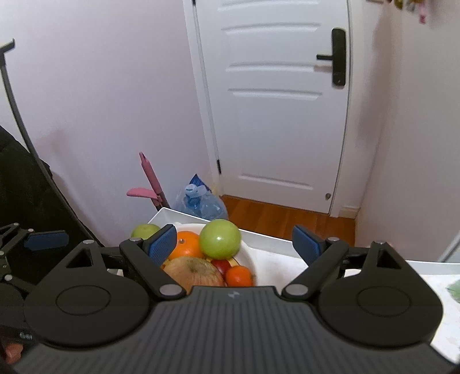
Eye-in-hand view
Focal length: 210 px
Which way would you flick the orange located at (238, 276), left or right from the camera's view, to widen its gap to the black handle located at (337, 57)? left
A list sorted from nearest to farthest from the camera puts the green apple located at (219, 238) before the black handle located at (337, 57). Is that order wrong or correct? correct
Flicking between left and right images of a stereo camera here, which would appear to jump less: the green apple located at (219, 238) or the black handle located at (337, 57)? the black handle
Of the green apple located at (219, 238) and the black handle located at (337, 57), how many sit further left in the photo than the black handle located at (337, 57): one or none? one
